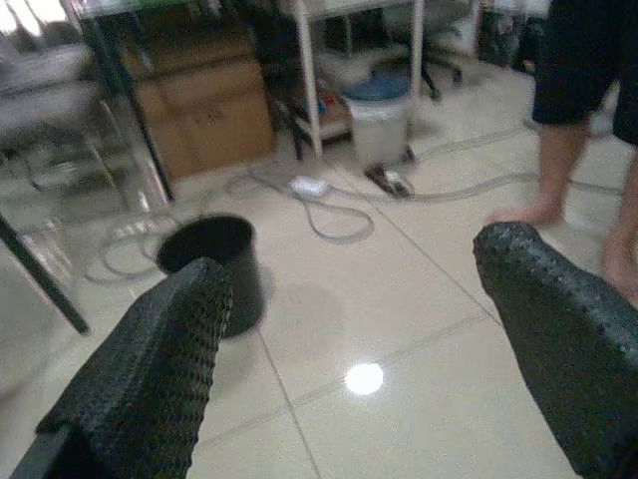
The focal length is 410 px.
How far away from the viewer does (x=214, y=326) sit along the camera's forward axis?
93mm

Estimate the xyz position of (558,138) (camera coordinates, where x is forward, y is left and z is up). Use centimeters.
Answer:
(101.7, -59.1, 25.3)

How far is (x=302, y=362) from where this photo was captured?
3.029 ft

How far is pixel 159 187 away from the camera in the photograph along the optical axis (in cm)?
160.8

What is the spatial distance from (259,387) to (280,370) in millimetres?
58

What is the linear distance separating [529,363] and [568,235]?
125.9cm

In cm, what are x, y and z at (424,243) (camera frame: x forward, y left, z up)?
(118.2, -29.3, -1.4)

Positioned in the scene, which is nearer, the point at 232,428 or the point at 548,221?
the point at 232,428

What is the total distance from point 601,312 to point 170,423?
7.2cm

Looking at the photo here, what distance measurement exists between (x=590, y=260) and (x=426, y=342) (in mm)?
526

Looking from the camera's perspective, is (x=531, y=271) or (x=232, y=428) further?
(x=232, y=428)

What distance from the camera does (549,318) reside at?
74mm

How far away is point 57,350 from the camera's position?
3.385 feet

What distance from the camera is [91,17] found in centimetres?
115.8

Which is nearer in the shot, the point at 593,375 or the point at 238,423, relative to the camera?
the point at 593,375

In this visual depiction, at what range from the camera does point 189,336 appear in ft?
0.254

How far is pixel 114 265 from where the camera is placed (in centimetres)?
126.7
